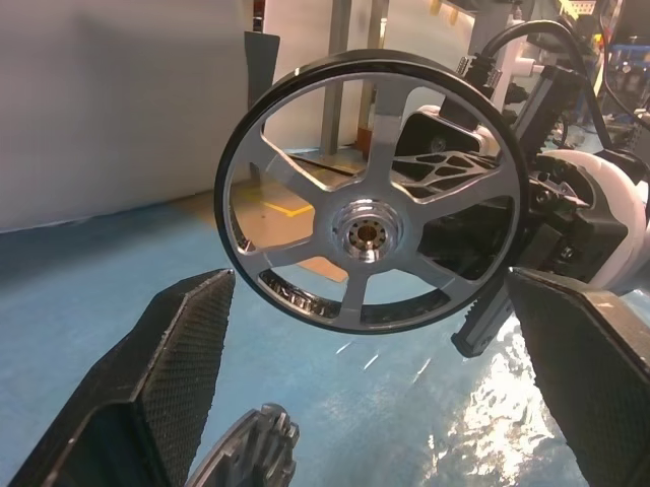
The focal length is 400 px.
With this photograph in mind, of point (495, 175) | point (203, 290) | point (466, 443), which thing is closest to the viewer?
point (203, 290)

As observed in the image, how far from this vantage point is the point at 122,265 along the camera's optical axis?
43.4 cm

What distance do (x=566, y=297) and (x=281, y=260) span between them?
77 mm

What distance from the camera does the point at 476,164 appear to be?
0.483ft

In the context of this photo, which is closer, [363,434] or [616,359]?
[616,359]

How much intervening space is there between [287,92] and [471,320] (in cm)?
11.9

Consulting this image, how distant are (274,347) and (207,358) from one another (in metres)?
0.246

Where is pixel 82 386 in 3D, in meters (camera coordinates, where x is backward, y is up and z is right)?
(-0.061, -0.022, -0.038)

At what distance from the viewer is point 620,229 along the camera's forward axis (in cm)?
13.7

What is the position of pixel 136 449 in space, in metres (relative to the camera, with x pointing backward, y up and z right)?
(-0.060, -0.031, -0.029)

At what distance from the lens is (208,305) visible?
0.282 feet

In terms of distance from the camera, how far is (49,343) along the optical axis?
30.8cm

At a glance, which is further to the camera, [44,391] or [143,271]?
[143,271]

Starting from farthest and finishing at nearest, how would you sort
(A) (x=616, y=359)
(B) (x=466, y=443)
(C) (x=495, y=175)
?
(B) (x=466, y=443), (C) (x=495, y=175), (A) (x=616, y=359)

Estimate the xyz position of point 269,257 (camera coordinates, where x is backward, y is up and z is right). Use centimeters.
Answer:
(-12.4, -0.3, -1.8)

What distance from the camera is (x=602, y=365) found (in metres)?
0.067

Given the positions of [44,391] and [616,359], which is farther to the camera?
[44,391]

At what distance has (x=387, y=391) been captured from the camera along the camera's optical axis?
0.941 ft

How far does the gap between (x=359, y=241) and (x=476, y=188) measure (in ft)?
0.119

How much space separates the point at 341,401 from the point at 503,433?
0.108 meters

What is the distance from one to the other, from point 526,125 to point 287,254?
0.325 ft

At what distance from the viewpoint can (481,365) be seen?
12.60 inches

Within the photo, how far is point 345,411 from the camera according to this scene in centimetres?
26.8
